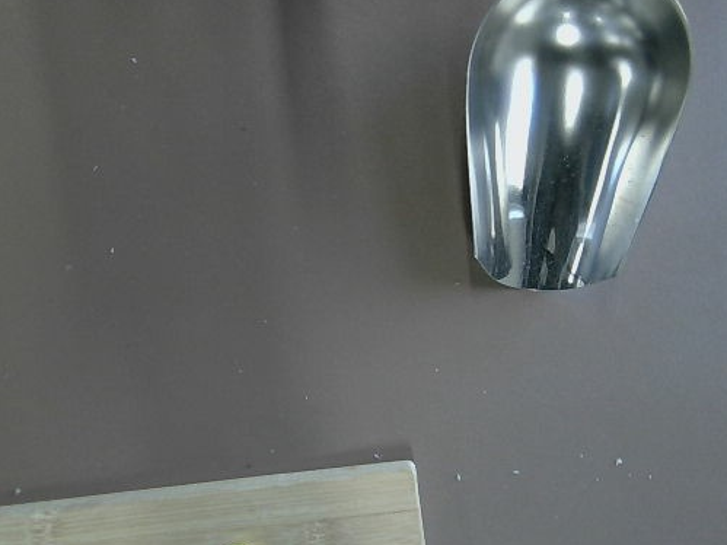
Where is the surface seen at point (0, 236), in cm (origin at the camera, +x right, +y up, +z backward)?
(-18.5, 1.8, -34.0)

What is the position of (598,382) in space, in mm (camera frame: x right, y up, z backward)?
(117, -55, -336)

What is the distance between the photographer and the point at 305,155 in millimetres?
338

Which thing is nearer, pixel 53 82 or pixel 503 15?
pixel 503 15

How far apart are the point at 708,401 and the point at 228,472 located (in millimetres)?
243

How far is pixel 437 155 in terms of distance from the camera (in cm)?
33.7

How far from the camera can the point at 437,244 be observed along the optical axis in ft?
1.105

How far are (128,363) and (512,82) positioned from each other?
23.0 cm

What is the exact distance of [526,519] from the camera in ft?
1.106

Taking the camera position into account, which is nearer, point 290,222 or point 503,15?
point 503,15

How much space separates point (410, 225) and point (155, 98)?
14.3 cm

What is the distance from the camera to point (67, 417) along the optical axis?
1.115ft

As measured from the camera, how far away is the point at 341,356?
338 mm

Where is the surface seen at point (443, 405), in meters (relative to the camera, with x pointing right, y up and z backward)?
(0.040, -0.067, -0.337)

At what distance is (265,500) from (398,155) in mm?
181

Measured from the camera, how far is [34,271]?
0.340 metres

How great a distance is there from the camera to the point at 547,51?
0.309 meters

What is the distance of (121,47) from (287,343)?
0.170 metres

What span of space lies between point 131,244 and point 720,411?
306mm

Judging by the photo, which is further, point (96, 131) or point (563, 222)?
point (96, 131)

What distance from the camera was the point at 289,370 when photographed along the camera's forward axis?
338mm
